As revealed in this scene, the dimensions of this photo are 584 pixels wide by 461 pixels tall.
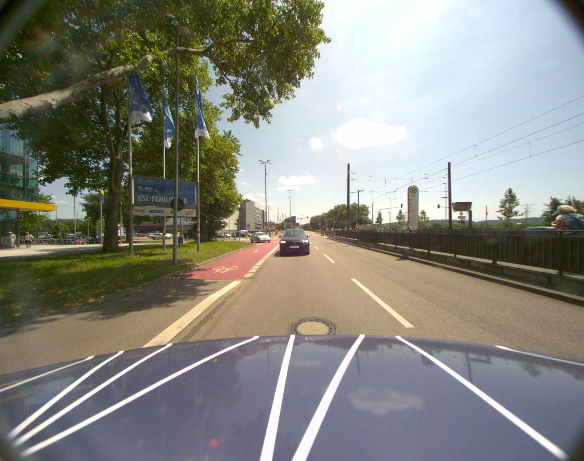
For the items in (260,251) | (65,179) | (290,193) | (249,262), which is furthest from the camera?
(290,193)

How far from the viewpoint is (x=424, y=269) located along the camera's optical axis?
7.78 m

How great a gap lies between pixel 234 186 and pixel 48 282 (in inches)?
1053

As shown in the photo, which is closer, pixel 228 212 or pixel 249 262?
pixel 249 262

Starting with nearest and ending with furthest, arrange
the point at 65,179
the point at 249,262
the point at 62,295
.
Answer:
1. the point at 62,295
2. the point at 249,262
3. the point at 65,179

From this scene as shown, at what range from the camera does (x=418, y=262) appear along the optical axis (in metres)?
8.77

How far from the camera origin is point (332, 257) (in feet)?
39.6

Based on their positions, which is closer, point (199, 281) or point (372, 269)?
point (199, 281)

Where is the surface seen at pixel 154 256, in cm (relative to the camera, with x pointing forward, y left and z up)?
(1192, 803, -135)

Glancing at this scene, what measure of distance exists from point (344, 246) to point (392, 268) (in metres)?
9.96

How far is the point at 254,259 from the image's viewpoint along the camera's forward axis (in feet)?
38.5

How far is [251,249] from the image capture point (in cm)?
1826

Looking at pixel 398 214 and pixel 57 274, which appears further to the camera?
pixel 398 214

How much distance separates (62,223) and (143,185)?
104096mm

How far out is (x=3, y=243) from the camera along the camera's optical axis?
22.5m

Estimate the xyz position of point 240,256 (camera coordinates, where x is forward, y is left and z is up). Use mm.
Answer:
(13094, 3365, -1520)

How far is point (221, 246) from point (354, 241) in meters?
12.1

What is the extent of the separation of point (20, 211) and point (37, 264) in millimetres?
24666

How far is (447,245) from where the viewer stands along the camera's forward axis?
7.57m

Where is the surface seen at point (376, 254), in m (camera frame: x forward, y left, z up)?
(12.29, -5.01, -1.32)

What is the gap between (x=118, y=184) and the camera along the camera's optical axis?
14.7 metres

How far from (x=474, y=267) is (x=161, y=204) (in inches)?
555

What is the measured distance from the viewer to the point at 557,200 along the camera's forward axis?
47.4 meters
